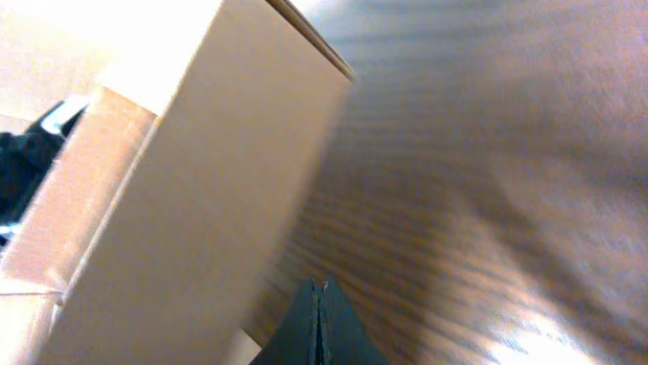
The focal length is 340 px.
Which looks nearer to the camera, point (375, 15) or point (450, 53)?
point (450, 53)

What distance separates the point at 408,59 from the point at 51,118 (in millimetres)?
286

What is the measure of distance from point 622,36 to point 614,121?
25 millimetres

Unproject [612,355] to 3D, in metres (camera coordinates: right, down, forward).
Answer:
(0.075, 0.045, 0.089)

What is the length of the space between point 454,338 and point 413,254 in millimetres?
33

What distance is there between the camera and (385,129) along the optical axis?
0.16 meters

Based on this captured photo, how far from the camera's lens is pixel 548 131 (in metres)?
0.11

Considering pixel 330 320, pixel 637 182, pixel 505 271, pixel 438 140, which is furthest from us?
pixel 438 140

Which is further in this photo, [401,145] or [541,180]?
[401,145]

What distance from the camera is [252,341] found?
211 millimetres

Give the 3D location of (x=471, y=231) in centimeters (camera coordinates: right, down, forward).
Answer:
(5.2, 1.7, 12.1)

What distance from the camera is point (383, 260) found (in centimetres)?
14.8

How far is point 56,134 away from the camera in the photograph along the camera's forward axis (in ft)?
0.85

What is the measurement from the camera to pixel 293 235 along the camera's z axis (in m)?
0.20

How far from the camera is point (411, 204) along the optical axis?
14.2 cm

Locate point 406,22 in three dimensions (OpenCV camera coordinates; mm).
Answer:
(39, -76, 160)

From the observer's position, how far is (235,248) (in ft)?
0.32

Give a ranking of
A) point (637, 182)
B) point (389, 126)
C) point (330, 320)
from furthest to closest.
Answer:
point (389, 126) > point (637, 182) > point (330, 320)

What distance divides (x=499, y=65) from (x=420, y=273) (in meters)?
0.08

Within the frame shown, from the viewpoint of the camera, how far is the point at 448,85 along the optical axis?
0.14 meters

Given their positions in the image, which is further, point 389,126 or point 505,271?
point 389,126

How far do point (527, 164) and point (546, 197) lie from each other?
0.039 feet
